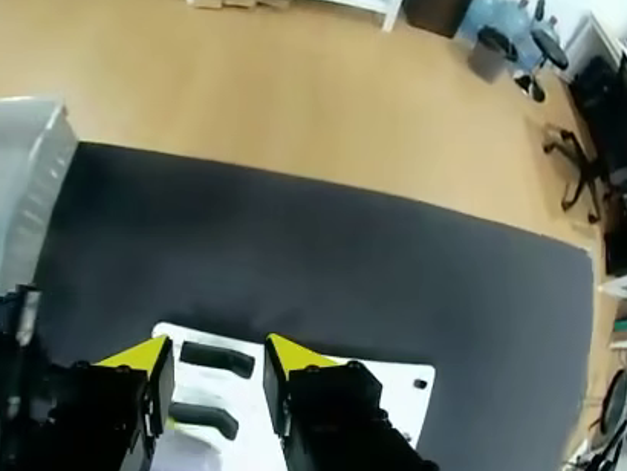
### What depth does the camera see the spot at 77,103 at? A rough figure will do.
112 cm

### Say the depth of the spot at 468,257. A rough figure will do.
37 cm

### Can you tell if the spot at 262,144 is closer to the camera than the spot at 358,276?
no

### What's the camera depth reading for the spot at 289,272? A rough figure will do.
33 cm

### How far back from the lens is the spot at 89,211? A rough figure will do.
30 cm

